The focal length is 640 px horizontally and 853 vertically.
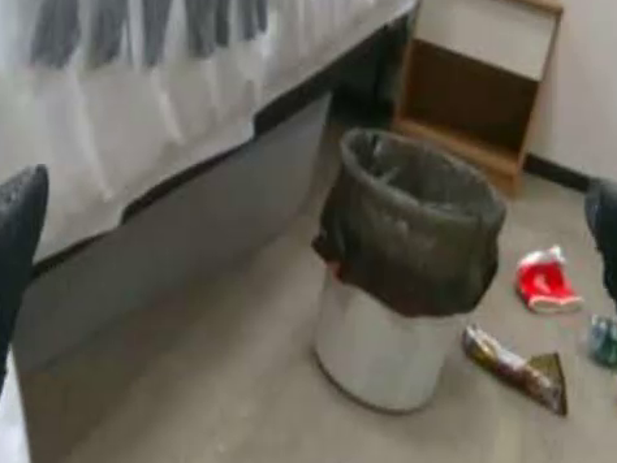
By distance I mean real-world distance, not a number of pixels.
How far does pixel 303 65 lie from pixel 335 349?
38.4cm

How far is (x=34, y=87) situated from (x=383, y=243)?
1.688ft

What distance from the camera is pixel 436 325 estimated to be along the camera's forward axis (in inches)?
36.22

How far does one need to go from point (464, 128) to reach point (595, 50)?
41.8 cm

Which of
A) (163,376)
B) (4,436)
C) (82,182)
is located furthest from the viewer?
(163,376)

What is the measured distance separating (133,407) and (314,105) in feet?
2.469

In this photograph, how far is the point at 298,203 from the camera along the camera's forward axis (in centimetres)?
139.5

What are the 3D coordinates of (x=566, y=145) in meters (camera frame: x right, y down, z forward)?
(0.807, -0.208, 2.095)

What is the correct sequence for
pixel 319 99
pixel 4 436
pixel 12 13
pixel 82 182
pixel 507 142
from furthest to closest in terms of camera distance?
pixel 507 142 > pixel 319 99 > pixel 82 182 > pixel 12 13 > pixel 4 436

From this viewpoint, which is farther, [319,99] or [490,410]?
[319,99]

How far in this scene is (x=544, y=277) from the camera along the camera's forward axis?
1418 millimetres

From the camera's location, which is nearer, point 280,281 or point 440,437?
point 440,437

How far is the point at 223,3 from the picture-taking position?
0.745 meters

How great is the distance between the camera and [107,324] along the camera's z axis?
88.3 cm

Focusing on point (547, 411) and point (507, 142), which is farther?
point (507, 142)

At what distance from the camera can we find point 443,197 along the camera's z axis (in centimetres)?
105.0

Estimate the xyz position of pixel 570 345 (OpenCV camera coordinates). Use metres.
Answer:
(0.499, 0.162, 1.296)

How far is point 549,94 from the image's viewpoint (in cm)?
206.9

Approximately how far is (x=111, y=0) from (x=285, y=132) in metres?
0.699

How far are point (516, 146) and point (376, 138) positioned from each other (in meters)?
1.082

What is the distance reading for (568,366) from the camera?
1228 millimetres

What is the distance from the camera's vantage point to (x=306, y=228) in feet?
4.485

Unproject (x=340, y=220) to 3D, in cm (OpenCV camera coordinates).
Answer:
(4.3, -1.3, 91.6)
